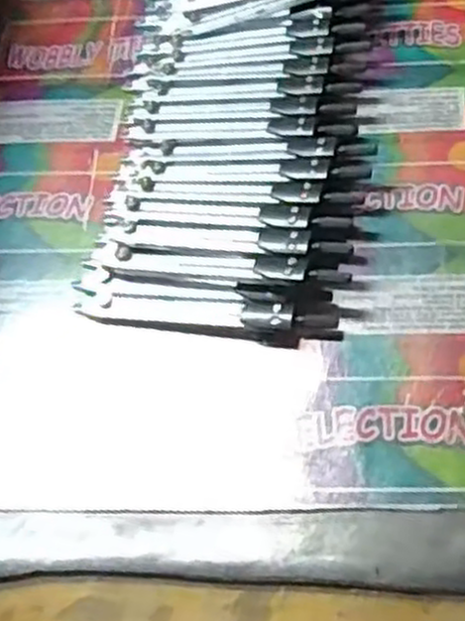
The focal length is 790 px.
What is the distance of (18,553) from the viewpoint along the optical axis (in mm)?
305

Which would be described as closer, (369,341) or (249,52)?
(369,341)

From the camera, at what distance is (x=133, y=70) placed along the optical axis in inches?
17.05

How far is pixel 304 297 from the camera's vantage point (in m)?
0.332

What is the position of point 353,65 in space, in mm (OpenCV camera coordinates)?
(61, -123, 388)

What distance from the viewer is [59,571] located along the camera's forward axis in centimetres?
30.2

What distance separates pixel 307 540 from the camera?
28.8cm

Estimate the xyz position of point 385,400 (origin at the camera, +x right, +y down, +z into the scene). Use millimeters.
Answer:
(62, 36, 311)

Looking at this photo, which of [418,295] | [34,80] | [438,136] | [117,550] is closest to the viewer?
[117,550]

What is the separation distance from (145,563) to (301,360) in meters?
0.099

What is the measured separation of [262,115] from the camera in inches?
14.98

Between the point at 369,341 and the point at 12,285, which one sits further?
the point at 12,285

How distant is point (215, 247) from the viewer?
34.9 cm

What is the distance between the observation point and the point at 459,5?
1.368 ft

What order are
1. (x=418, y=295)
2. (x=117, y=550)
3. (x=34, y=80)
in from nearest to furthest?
(x=117, y=550) → (x=418, y=295) → (x=34, y=80)

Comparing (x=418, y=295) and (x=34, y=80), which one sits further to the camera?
(x=34, y=80)

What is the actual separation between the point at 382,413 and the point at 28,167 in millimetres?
223

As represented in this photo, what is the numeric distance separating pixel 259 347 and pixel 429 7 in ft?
0.735

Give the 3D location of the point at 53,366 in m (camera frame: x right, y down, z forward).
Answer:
(-0.075, 0.023, 0.353)

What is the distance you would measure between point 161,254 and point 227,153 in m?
0.061

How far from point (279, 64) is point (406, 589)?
0.256 m

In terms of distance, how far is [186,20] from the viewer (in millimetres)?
425
